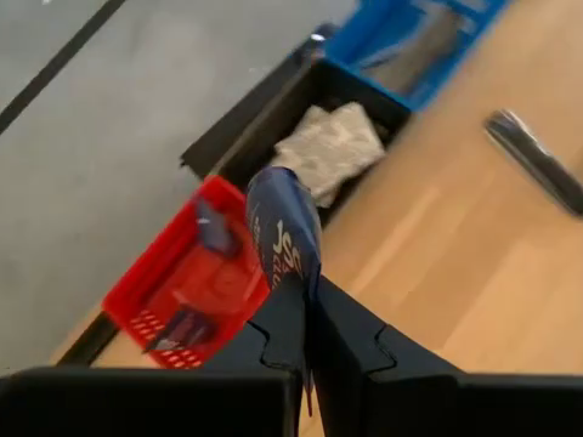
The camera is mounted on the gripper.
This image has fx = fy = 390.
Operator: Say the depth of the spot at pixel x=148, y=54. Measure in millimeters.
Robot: 1474 mm
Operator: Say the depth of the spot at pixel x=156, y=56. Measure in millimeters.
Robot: 1468 mm
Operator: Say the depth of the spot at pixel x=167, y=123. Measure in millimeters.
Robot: 1380 mm
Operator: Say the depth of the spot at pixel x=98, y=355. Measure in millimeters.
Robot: 367 mm
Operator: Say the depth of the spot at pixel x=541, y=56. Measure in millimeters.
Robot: 425 mm
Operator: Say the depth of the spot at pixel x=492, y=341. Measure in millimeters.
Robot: 351 mm
